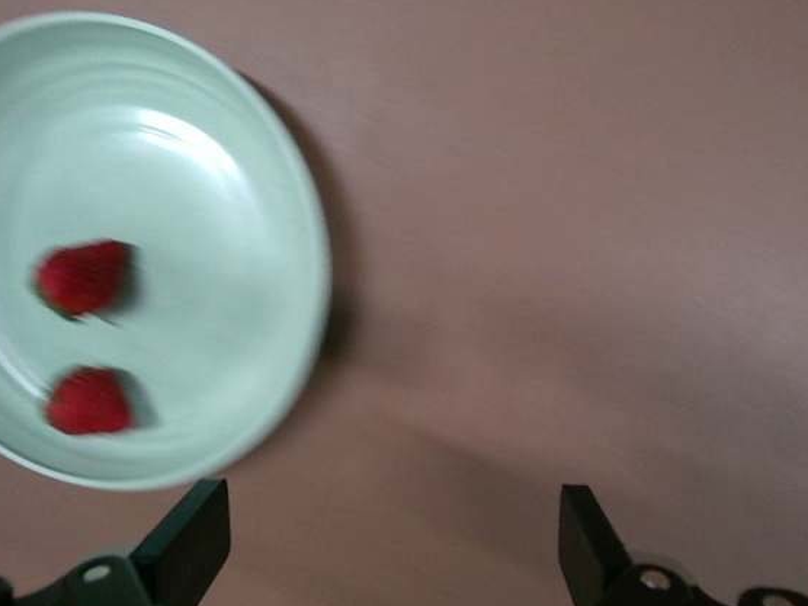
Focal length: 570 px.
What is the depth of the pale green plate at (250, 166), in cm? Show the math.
Actual size: about 19.5 cm
Edges: (146, 23), (146, 489)
Size in pixels = 489 - 23 = 466 px
Distance = focal length * actual size / size in pixels = 570 * 19.5 / 466 = 23.9 cm
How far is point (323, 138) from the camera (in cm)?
24.1
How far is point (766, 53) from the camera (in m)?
0.22
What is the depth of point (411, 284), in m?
0.25
